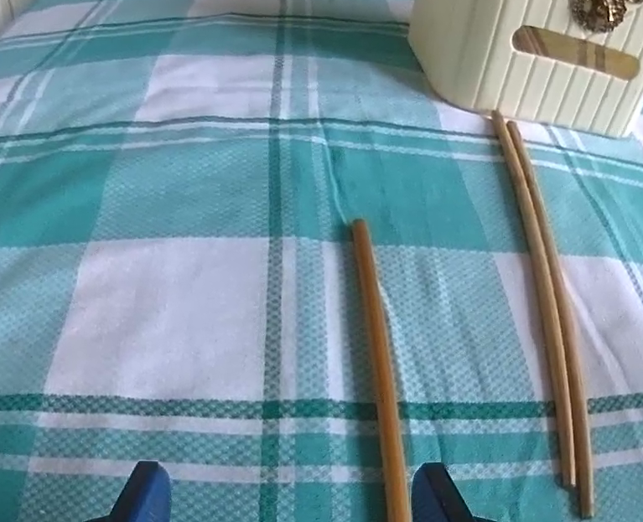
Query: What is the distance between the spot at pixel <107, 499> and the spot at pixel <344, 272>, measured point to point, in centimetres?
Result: 12.4 centimetres.
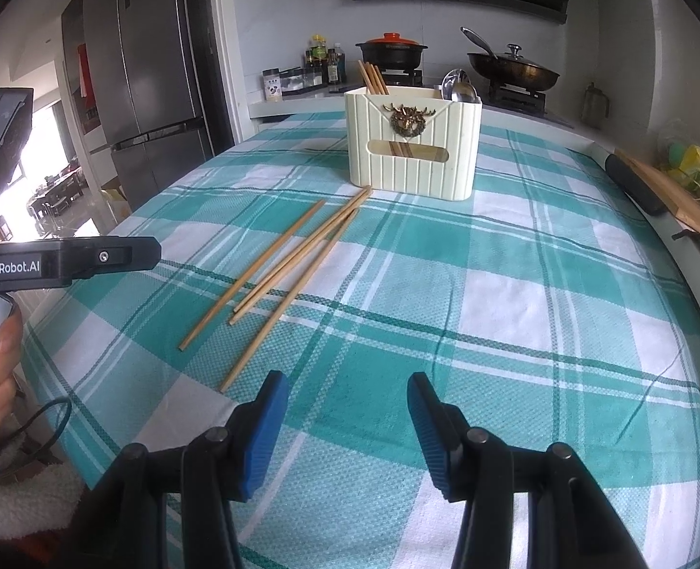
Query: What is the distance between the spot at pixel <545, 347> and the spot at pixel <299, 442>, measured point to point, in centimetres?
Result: 18.1 centimetres.
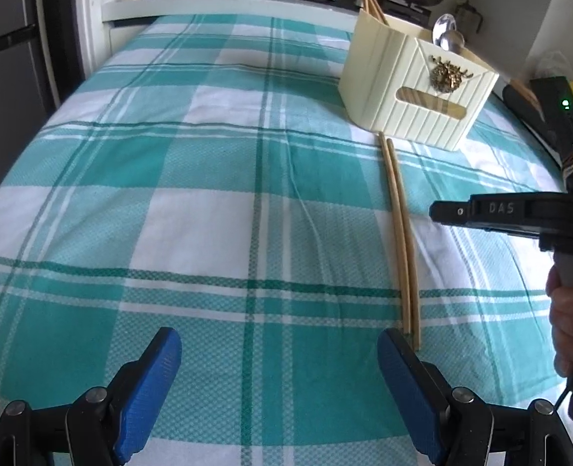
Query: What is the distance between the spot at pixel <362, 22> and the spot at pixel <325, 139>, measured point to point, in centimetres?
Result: 16.3 centimetres.
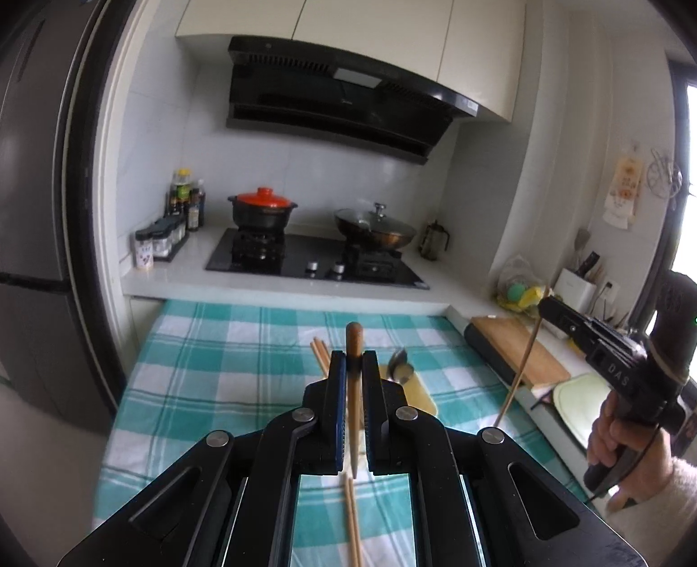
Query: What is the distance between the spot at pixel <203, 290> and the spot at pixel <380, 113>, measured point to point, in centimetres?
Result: 90.4 centimetres.
